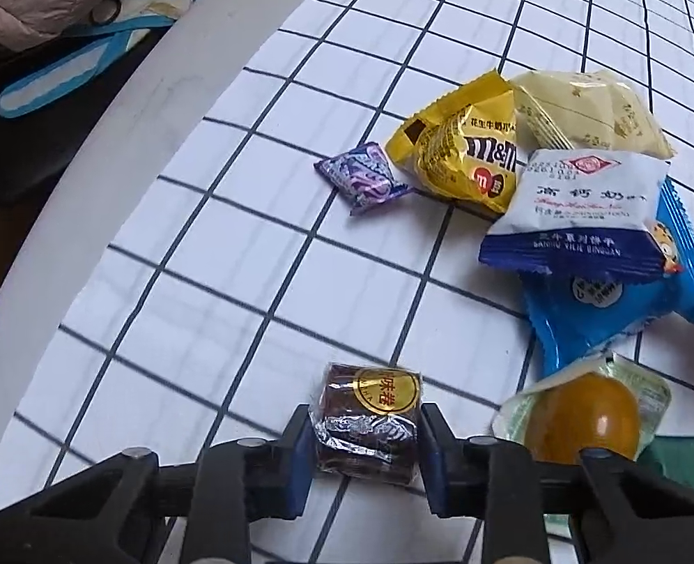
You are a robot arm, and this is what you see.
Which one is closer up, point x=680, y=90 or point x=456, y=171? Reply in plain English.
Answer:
Comparing how far point x=680, y=90 and point x=456, y=171 are from the camera, the nearer is point x=456, y=171.
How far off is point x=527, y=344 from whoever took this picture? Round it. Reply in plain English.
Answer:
From where the picture was taken, point x=527, y=344 is about 7 inches away.
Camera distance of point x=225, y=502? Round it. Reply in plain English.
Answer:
In this image, the depth of point x=225, y=502 is roughly 3 inches.
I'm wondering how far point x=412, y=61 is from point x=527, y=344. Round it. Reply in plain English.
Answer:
A string stretched from point x=527, y=344 to point x=412, y=61 would measure 6 inches.
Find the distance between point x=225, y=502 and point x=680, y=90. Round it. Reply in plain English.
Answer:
Taking depth into account, point x=225, y=502 and point x=680, y=90 are 14 inches apart.
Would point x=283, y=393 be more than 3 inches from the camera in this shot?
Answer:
yes
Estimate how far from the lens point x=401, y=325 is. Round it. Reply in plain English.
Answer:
Point x=401, y=325 sits 7 inches from the camera.
